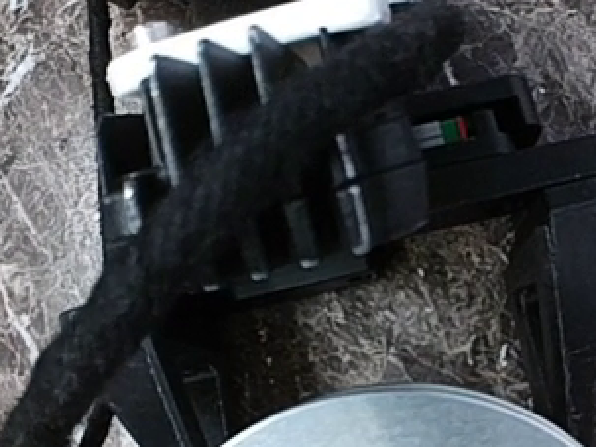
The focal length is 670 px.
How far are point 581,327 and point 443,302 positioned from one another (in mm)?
66

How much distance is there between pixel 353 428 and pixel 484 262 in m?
0.115

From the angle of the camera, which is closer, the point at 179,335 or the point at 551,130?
the point at 179,335

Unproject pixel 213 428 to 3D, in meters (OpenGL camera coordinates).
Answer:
(-0.024, -0.055, -0.177)

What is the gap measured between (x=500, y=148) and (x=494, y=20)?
104 mm

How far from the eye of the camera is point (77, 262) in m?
0.228

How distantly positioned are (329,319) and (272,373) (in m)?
0.024

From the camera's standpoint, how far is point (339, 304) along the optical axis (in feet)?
0.666

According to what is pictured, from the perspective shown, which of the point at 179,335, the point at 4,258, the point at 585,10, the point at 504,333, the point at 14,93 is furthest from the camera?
the point at 14,93

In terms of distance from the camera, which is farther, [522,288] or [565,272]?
[522,288]

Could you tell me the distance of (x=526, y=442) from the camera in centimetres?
8.9

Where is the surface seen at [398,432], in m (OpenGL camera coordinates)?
(0.014, -0.030, -0.093)

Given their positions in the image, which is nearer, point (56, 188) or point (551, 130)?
point (551, 130)

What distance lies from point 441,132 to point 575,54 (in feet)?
0.339

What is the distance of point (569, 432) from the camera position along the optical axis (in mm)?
134

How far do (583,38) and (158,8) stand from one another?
0.517 feet

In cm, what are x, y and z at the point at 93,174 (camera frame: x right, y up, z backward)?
(-7.4, 1.8, -23.7)

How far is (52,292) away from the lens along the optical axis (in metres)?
0.227

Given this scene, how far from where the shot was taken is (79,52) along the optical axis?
0.841 ft

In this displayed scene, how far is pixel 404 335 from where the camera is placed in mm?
196

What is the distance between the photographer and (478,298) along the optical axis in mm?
194

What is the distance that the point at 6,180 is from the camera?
0.246 metres

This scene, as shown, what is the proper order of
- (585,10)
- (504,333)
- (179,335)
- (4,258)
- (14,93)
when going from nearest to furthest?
1. (179,335)
2. (504,333)
3. (585,10)
4. (4,258)
5. (14,93)
